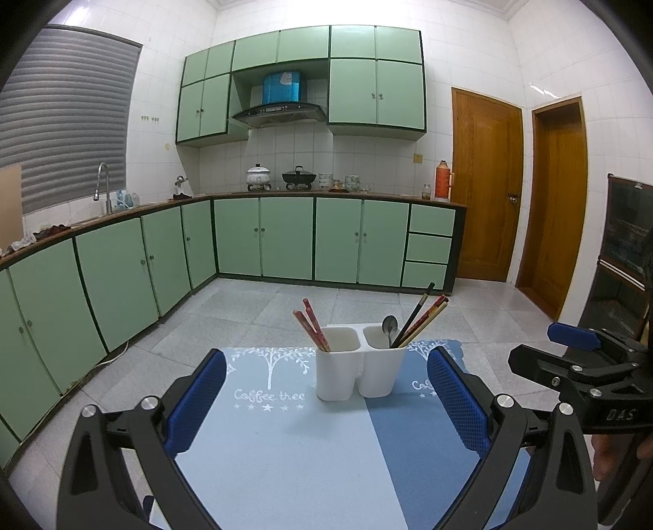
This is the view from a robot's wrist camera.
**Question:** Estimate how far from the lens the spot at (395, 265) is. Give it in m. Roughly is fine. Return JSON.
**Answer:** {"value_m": 1.96}

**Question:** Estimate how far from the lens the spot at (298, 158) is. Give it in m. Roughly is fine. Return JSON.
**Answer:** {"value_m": 2.26}

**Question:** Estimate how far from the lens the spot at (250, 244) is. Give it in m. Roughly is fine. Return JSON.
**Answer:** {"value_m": 2.09}

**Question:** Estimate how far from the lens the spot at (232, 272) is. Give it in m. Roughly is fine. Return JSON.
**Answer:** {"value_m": 2.23}

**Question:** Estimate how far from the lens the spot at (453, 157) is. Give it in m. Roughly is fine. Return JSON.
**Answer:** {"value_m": 2.02}

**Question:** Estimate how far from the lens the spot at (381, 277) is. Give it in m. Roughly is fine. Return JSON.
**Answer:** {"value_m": 2.02}

